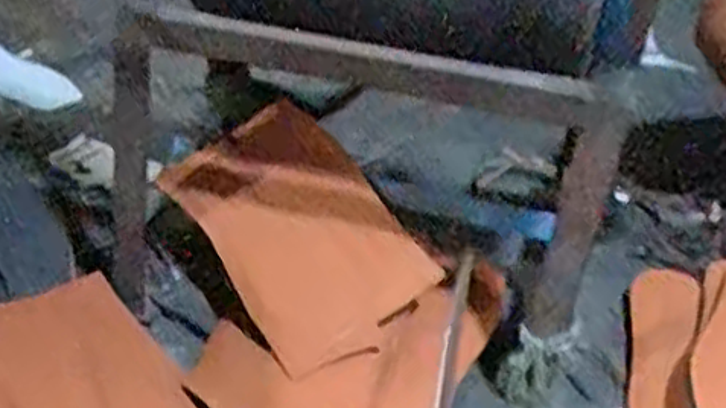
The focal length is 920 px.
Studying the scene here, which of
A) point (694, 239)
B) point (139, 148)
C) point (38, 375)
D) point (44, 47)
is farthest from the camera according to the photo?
point (44, 47)

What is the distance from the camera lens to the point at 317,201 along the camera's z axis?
34.52 inches

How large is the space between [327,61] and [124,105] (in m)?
0.217

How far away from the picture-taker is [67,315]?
31.09 inches

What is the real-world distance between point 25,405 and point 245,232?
25.5 centimetres

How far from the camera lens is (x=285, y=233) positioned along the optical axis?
860mm

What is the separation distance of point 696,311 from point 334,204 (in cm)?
34.9

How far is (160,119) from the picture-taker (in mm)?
911

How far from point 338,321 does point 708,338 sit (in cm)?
33.4

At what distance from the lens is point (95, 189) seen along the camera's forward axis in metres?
1.033

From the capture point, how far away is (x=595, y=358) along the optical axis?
864 mm

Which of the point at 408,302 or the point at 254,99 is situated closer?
the point at 408,302

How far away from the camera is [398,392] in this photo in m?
0.784

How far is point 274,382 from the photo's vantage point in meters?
0.772

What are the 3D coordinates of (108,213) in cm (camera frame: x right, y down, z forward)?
(-26.1, 1.0, 92.9)

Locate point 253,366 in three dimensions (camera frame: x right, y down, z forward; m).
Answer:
(-0.094, 0.139, 0.779)

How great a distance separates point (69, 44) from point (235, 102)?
0.380 meters

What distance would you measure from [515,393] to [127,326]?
13.67 inches

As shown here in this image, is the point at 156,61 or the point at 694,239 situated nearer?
the point at 156,61

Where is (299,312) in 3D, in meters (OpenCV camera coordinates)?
(-0.057, 0.097, 0.812)

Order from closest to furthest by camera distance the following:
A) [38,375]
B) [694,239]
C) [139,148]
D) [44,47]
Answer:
1. [38,375]
2. [139,148]
3. [694,239]
4. [44,47]

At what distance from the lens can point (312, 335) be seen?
799mm

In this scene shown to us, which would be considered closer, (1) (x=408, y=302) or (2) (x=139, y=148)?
(1) (x=408, y=302)
